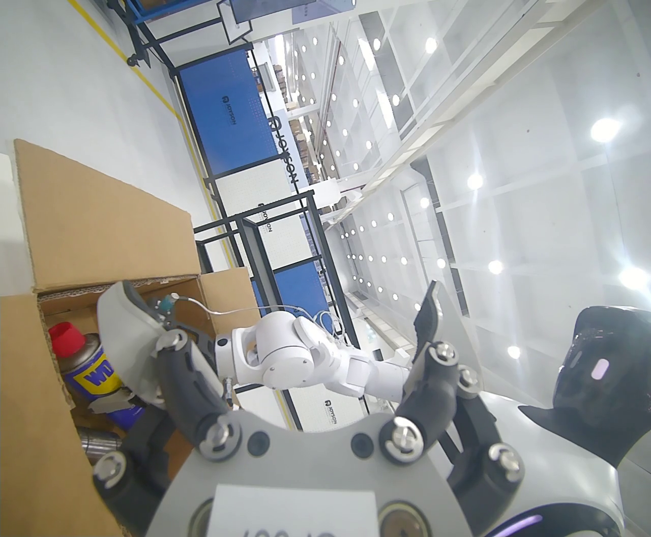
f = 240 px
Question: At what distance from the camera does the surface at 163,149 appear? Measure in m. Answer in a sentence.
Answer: Seen from the camera, the surface at 163,149 lies at a depth of 2.19 m.

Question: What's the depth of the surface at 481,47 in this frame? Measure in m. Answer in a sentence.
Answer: In this image, the depth of the surface at 481,47 is roughly 3.60 m.

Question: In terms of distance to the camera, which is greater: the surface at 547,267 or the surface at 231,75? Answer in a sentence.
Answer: Checking the surface at 547,267 against the surface at 231,75, the farther from the camera turns out to be the surface at 547,267.

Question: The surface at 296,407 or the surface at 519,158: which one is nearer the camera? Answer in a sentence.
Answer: Measured from the camera, the closer of the surface at 296,407 and the surface at 519,158 is the surface at 296,407.

